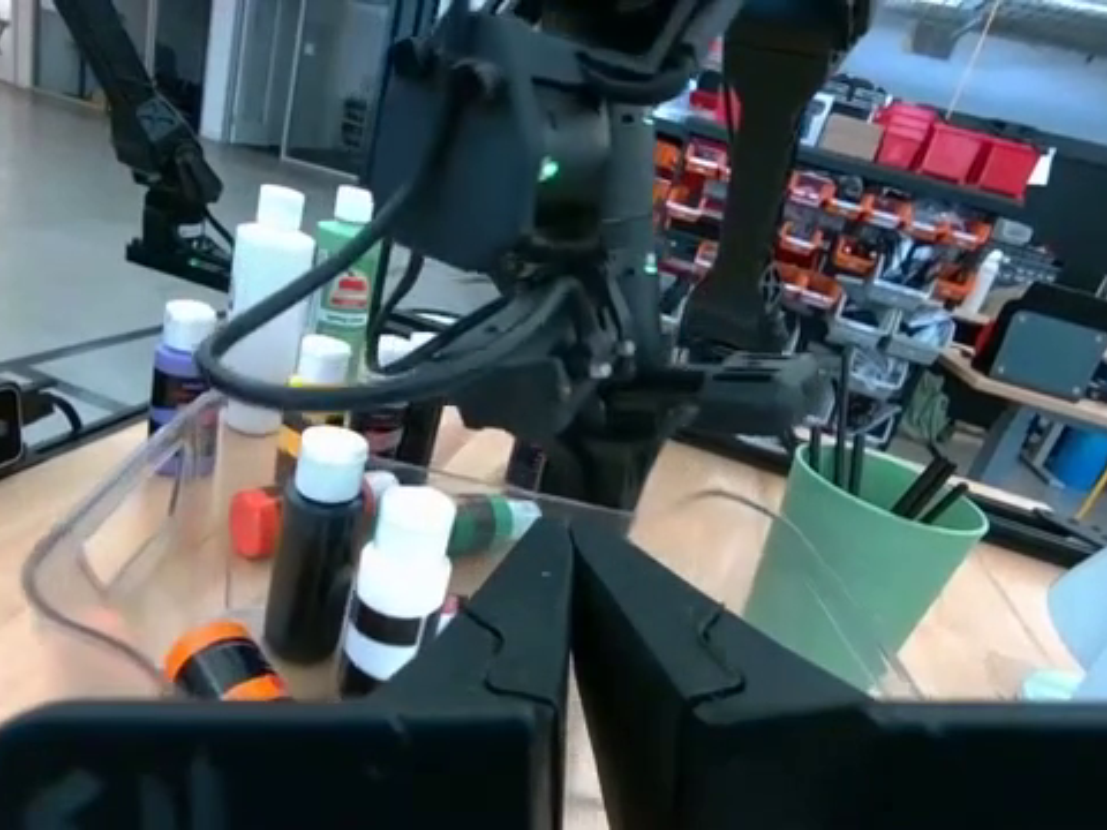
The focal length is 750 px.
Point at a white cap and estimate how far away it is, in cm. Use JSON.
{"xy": [314, 473], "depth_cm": 29.0}
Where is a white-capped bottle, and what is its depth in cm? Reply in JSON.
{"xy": [268, 263], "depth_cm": 47.1}
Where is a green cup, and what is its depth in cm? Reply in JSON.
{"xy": [847, 589], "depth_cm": 33.4}
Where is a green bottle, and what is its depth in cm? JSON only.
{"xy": [340, 307], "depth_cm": 56.4}
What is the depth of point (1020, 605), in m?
0.554
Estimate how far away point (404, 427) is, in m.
0.476
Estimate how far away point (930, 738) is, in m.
0.035
